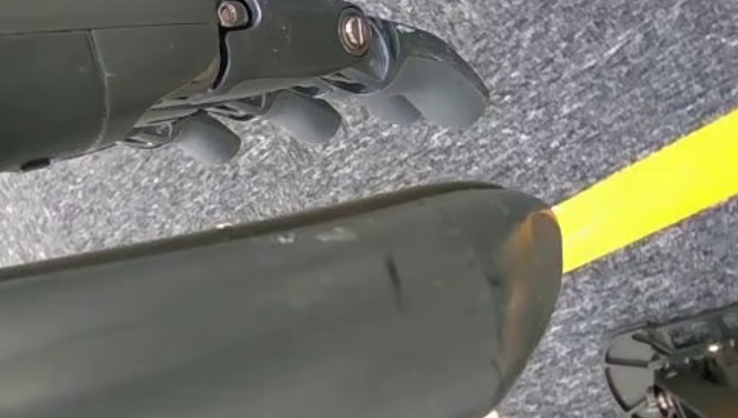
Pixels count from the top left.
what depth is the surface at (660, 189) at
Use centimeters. 61.0 cm
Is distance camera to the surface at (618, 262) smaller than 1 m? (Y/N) Y
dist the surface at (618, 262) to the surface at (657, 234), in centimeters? 4.2 cm
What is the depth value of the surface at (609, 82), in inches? 24.3 in
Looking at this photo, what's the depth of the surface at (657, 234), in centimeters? 61.6 cm
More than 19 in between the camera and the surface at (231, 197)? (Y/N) Y
